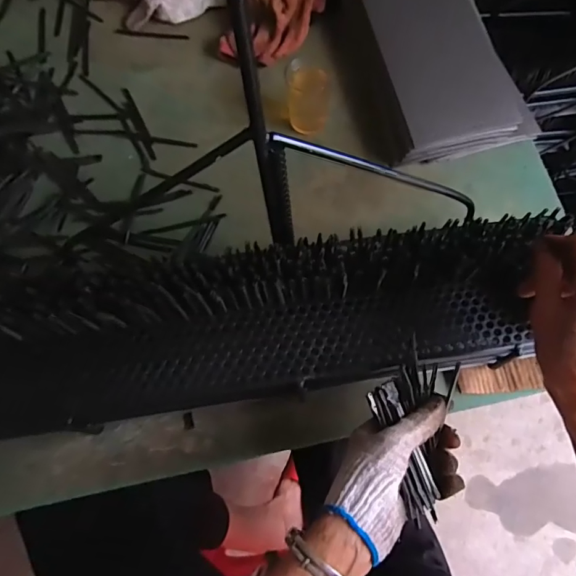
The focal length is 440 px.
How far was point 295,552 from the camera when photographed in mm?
313

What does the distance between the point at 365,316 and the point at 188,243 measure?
0.824 feet

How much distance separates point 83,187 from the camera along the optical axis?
0.610 m

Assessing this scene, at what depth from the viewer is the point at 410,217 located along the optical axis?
1.873 ft

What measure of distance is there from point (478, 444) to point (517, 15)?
0.947 meters

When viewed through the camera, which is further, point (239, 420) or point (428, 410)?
point (239, 420)

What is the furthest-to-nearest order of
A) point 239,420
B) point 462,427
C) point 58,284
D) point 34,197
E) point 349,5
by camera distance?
point 462,427, point 349,5, point 34,197, point 239,420, point 58,284

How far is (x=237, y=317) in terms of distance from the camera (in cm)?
44.3

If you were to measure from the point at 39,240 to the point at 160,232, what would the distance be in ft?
0.464

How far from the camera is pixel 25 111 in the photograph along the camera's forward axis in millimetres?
658

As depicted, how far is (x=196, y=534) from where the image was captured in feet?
2.226

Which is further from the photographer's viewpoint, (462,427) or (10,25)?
(462,427)

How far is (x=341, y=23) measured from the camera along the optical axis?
68.1cm

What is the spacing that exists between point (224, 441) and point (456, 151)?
466 mm

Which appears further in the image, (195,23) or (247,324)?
(195,23)

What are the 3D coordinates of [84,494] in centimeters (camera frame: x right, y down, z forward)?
(-20.7, 21.5, 48.1)

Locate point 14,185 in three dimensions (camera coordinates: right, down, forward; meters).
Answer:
(-0.341, -0.129, 0.613)

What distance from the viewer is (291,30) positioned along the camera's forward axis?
0.657m

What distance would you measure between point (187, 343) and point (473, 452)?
0.864 metres

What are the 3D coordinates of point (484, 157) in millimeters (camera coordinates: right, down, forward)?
(278, -183, 591)

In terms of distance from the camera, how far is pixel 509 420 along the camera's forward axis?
1.014 m

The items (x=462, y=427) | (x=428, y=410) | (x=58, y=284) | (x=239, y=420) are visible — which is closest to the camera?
(x=428, y=410)

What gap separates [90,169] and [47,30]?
0.836ft
